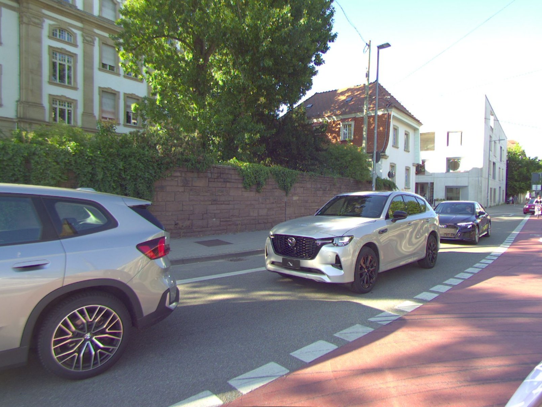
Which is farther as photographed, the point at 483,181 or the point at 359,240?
the point at 483,181

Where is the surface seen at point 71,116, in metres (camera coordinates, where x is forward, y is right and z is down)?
(28.07, -16.47, -6.90)

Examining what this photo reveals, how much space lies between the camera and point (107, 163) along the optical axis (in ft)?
30.4

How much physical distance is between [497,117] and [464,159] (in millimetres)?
11682

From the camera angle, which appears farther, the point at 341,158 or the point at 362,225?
the point at 341,158

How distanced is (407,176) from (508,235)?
60.4 ft

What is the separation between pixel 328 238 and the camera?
5.18 meters

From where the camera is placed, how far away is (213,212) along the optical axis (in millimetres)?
11839

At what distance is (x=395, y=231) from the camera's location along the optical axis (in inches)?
239

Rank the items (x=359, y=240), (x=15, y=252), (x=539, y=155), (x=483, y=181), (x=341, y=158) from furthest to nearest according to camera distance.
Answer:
(x=539, y=155), (x=483, y=181), (x=341, y=158), (x=359, y=240), (x=15, y=252)

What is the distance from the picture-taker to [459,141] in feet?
140

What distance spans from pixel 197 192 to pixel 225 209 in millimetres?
1312

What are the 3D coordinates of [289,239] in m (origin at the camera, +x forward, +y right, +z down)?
(5.70, 0.31, 0.59)

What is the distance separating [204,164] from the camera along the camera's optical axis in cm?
1116

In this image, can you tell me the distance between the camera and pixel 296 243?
5497mm

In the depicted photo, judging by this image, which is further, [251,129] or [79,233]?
[251,129]

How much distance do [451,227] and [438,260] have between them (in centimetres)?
351

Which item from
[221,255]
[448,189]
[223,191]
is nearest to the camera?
[221,255]

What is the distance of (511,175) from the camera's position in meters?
67.5

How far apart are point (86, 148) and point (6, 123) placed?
22093 millimetres

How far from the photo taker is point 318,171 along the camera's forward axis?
17.6m

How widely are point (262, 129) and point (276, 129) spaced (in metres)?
2.06

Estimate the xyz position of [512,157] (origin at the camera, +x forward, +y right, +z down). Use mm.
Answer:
(66043, 48158, -8805)
